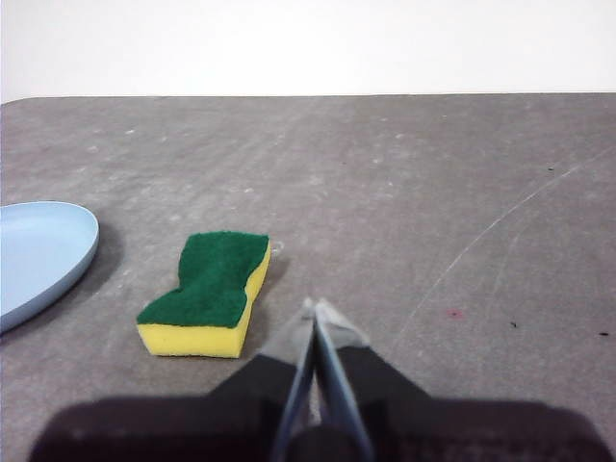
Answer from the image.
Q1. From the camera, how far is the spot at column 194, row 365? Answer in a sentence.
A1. The camera sees the spot at column 194, row 365 at a depth of 11.0 in.

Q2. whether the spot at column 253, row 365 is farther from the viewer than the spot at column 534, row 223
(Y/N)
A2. N

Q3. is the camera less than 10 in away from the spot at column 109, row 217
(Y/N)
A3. N

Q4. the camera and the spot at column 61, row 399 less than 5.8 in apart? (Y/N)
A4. N

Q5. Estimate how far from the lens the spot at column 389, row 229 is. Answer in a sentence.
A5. The spot at column 389, row 229 lies at roughly 15.5 in from the camera.

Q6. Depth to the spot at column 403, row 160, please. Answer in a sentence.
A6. The spot at column 403, row 160 sits 20.4 in from the camera.

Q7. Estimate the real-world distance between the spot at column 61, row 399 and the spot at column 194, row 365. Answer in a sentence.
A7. The distance of the spot at column 61, row 399 from the spot at column 194, row 365 is about 3.2 in.

